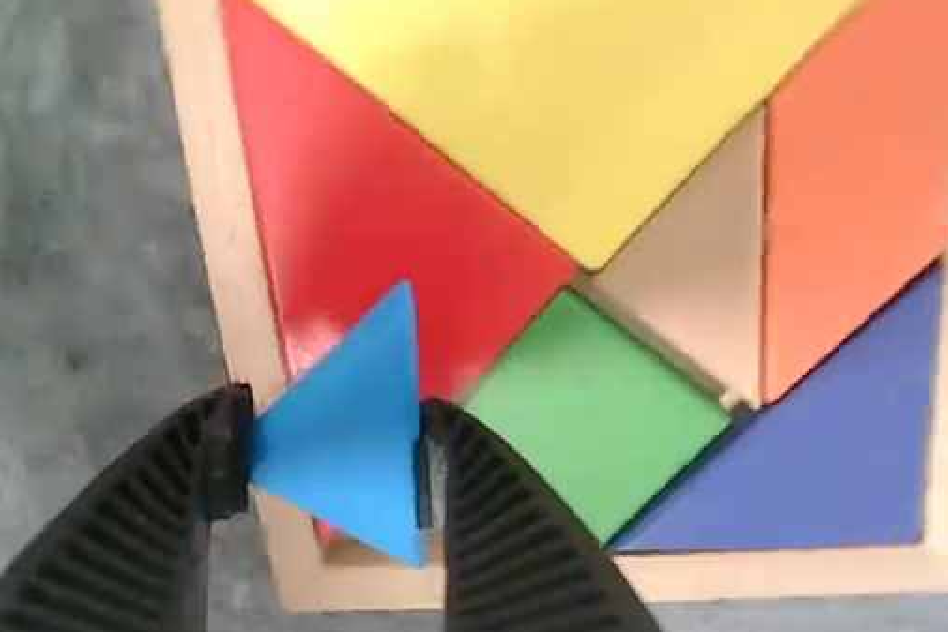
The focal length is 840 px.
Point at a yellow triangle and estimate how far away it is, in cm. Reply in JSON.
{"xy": [577, 68], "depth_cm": 12.4}
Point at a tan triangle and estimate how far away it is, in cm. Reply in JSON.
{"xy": [686, 276], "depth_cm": 13.2}
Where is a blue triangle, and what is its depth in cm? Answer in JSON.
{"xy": [823, 471], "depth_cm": 13.9}
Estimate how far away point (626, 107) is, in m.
0.125
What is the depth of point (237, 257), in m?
0.143
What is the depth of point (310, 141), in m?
0.133
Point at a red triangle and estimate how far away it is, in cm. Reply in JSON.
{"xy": [365, 210], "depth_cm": 13.6}
